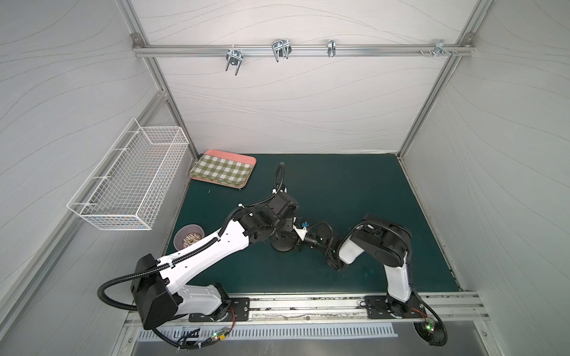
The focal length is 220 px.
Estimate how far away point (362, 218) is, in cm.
59.8
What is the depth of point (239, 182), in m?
1.099
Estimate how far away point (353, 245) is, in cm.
57.1
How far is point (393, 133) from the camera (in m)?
1.180
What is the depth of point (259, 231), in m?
0.515
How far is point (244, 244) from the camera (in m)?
0.498
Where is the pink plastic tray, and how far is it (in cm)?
(223, 155), 123.2 cm
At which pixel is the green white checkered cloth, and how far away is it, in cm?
(216, 169), 116.2 cm
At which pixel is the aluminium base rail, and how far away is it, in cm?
(264, 309), 76.7 cm
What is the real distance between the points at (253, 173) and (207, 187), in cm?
24.0
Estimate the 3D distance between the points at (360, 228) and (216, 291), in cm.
46.9
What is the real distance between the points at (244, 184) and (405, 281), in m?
0.784
